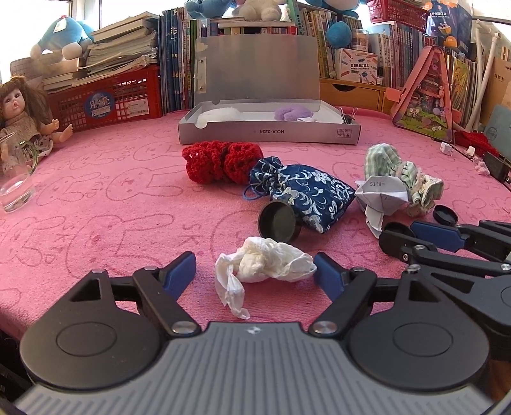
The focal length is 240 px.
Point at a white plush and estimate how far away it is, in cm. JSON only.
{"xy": [267, 10], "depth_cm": 49.0}
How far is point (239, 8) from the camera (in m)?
0.515
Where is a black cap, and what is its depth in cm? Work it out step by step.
Location: (279, 223)
Endpoints: (259, 215), (301, 228)
Span in pixels = sqrt((301 - 259)^2 + (228 - 215)^2) = 44 px
Actual span ≈ 3.3 cm
Depth = focal length * actual span / span in pixels = 240 * 3.3 / 44 = 18.0 cm
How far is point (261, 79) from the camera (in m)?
0.544
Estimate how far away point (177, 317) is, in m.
0.063
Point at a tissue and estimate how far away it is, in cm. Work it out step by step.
Location: (261, 258)
Endpoints: (219, 297), (292, 246)
Span in pixels = sqrt((292 - 219)^2 + (297 - 246)^2) = 89 px
Actual span ≈ 5.3 cm
Depth = focal length * actual span / span in pixels = 240 * 5.3 / 89 = 14.3 cm
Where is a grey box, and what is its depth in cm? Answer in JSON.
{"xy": [256, 75], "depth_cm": 54.0}
